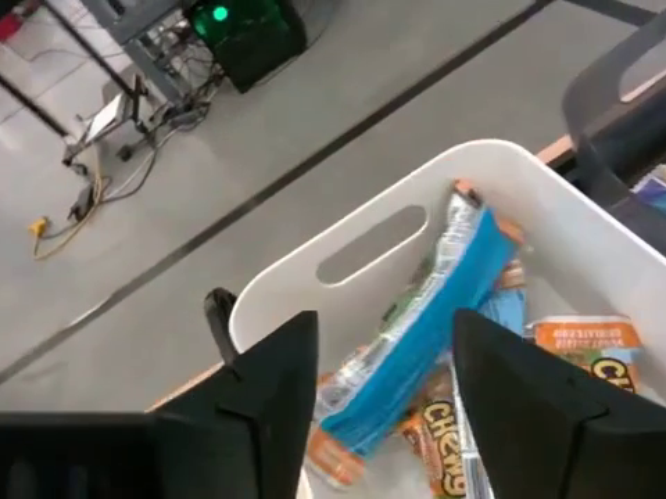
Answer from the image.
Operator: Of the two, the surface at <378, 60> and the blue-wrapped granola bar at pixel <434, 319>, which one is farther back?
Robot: The surface at <378, 60>.
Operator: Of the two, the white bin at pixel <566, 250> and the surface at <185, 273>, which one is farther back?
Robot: The surface at <185, 273>.
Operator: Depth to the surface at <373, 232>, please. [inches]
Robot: 7.9 inches.
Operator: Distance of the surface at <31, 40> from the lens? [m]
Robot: 3.034 meters.
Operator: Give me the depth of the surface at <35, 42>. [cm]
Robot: 304.0 centimeters.
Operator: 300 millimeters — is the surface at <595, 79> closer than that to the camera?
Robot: Yes.
